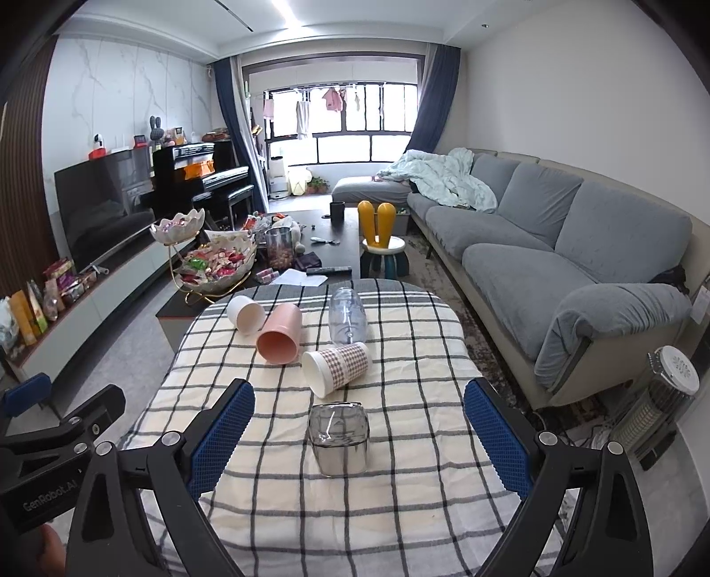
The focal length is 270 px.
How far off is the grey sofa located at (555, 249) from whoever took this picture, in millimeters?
Estimated at 1237 mm.
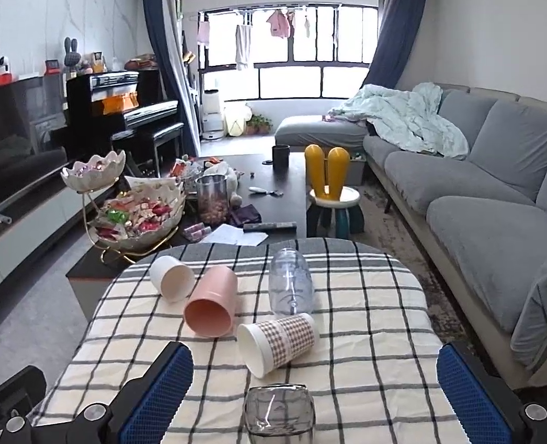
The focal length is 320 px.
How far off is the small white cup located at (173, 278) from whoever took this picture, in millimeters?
Estimated at 527 mm.
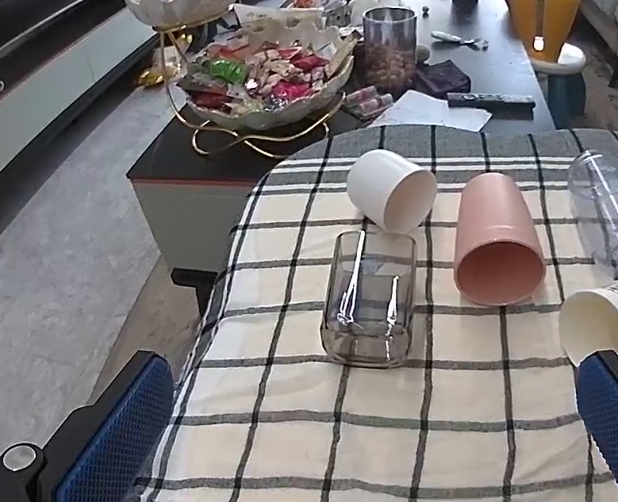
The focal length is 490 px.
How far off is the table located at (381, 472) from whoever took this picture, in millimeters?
Estimated at 304 mm.
